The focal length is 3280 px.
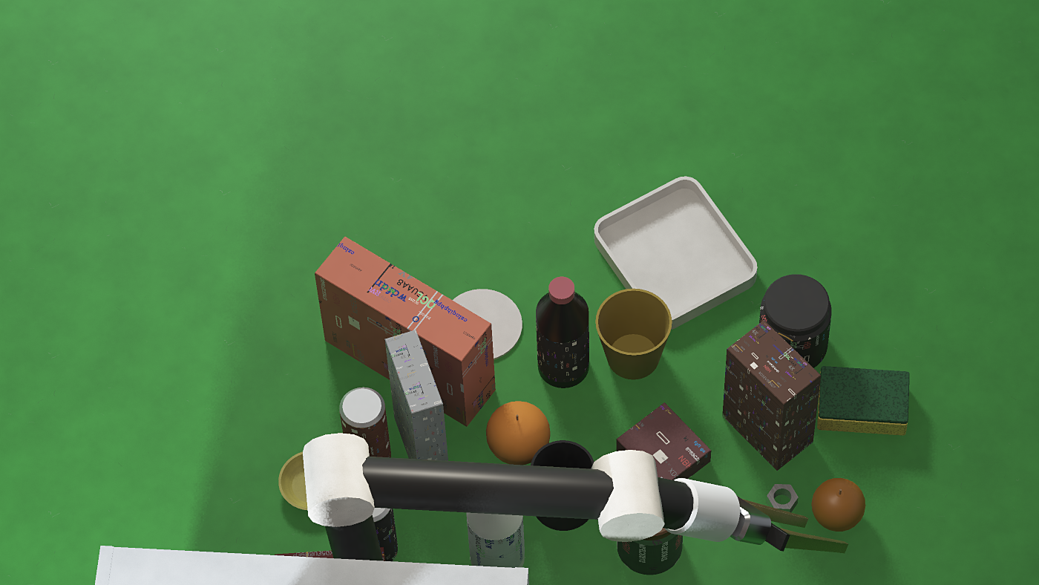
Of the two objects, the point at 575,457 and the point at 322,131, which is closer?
the point at 575,457

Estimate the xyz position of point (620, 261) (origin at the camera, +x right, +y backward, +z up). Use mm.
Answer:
(124, -4037, 38)

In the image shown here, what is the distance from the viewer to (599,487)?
3354 millimetres

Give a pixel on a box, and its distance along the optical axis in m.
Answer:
(398, 306), 3.826 m

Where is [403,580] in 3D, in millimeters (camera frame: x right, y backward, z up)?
(-118, -3329, -292)

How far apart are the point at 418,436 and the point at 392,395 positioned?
114 mm

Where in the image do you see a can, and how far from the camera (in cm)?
[366, 419], 378.9 cm

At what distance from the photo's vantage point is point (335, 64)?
4.19m

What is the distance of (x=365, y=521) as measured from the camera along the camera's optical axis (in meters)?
3.38

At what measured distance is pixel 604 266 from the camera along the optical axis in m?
4.04

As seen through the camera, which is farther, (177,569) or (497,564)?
(497,564)

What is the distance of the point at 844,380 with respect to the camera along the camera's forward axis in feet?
12.83

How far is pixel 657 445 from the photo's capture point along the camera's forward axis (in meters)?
3.88

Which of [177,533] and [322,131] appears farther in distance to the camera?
[322,131]

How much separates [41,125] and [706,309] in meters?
0.88

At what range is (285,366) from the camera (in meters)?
3.98

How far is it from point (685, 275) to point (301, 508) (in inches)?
22.05

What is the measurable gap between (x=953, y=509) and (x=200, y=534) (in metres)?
0.89

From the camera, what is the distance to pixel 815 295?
3.89m
